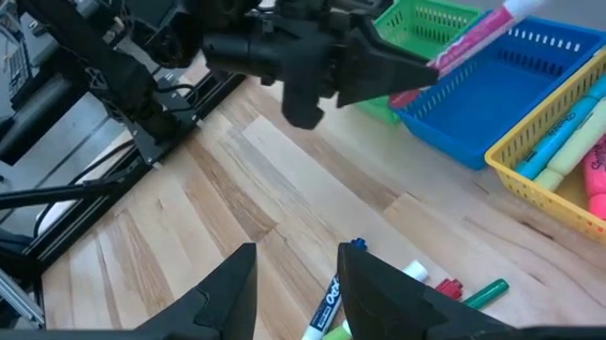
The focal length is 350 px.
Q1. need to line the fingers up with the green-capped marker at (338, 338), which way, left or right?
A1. right

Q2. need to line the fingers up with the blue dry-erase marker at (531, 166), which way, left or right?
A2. right

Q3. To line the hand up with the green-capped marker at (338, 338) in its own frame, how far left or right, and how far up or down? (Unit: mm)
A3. right by 59 millimetres, down by 185 millimetres

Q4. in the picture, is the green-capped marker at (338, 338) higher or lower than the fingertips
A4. lower

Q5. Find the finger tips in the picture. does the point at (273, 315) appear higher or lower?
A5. lower

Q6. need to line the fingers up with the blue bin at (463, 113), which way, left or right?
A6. right

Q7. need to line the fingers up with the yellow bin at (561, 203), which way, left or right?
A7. right

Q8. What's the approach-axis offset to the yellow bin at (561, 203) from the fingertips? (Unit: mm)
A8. around 140 millimetres

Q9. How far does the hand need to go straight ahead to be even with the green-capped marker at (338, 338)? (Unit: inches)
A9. around 6.4 inches

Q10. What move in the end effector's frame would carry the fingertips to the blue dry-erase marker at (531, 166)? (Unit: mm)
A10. right by 223 millimetres, down by 28 millimetres, forward by 196 millimetres

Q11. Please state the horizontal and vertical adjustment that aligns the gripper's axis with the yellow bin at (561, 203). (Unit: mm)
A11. right by 208 millimetres, down by 39 millimetres

